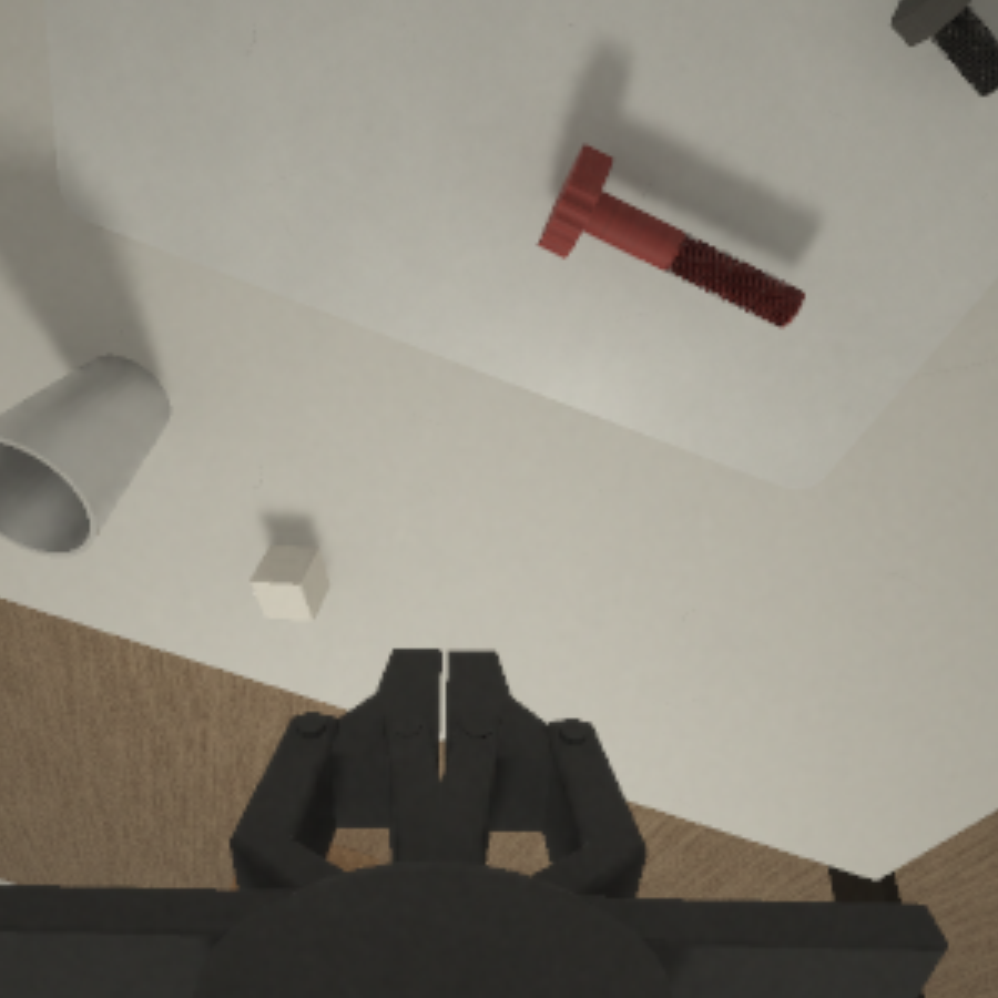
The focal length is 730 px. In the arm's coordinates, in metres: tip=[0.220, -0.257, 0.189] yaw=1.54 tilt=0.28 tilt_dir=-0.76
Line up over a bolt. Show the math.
Bolt: at (660, 244)
Going straight down, the gripper lands at: (558, 249)
Gap right in the picture ~ 0.039 m
Gap up in the picture ~ 0.016 m
Picture right, in the arm's axes = (cos(yaw), sin(yaw)) = (cos(1.54), sin(1.54)) = (0.031, 1.000)
Picture up, in the arm's axes = (-sin(yaw), cos(yaw)) = (-1.000, 0.031)
Move = gap right * picture right + gap up * picture up = 0.039 * (0.031, 1.000) + 0.016 * (-1.000, 0.031) = (-0.015, 0.039) m
Target = tip + move = (0.220, -0.257) + (-0.015, 0.039) = (0.205, -0.218) m
Distance to move = sqrt((-0.015)**2 + 0.039**2) = 0.042 m
Lined up before moving (within 0.02 m)? 0.042 >= 0.02, so no
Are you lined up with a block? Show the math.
Block: at (291, 583)
Going straight down, the gripper lands at: (558, 249)
Gap right in the picture ~ -0.130 m
Gap up in the picture ~ -0.201 m
Picture right, in the arm's axes = (cos(yaw), sin(yaw)) = (cos(1.54), sin(1.54)) = (0.031, 1.000)
Picture up, in the arm's axes = (-sin(yaw), cos(yaw)) = (-1.000, 0.031)
Move = gap right * picture right + gap up * picture up = -0.130 * (0.031, 1.000) + (-0.201) * (-1.000, 0.031) = (0.197, -0.136) m
Target = tip + move = (0.220, -0.257) + (0.197, -0.136) = (0.417, -0.393) m
Distance to move = sqrt(0.197**2 + (-0.136)**2) = 0.239 m
Lined up (within 0.02 m)? 0.239 >= 0.02, so no
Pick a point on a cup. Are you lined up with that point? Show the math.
Cup: at (78, 440)
Going straight down, the gripper lands at: (558, 249)
Gap right in the picture ~ -0.203 m
Gap up in the picture ~ -0.083 m
Picture right, in the arm's axes = (cos(yaw), sin(yaw)) = (cos(1.54), sin(1.54)) = (0.031, 1.000)
Picture up, in the arm's axes = (-sin(yaw), cos(yaw)) = (-1.000, 0.031)
Move = gap right * picture right + gap up * picture up = -0.203 * (0.031, 1.000) + (-0.083) * (-1.000, 0.031) = (0.077, -0.206) m
Target = tip + move = (0.220, -0.257) + (0.077, -0.206) = (0.297, -0.463) m
Distance to move = sqrt(0.077**2 + (-0.206)**2) = 0.220 m
Lined up (within 0.02 m)? 0.220 >= 0.02, so no
